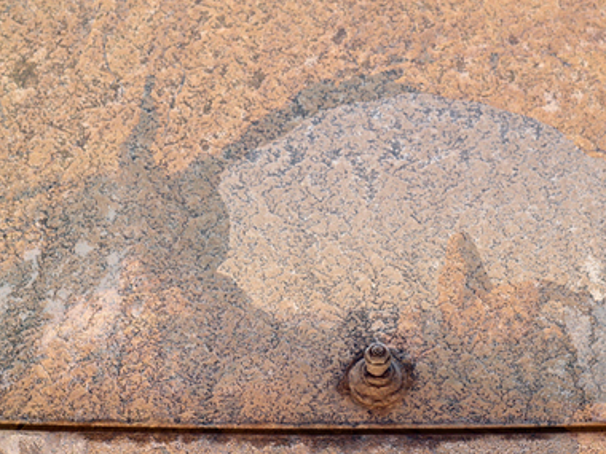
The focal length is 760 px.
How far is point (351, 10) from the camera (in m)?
0.496
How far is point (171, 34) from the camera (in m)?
0.486
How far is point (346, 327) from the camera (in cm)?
43.8
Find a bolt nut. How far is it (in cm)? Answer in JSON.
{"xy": [377, 378], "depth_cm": 41.4}
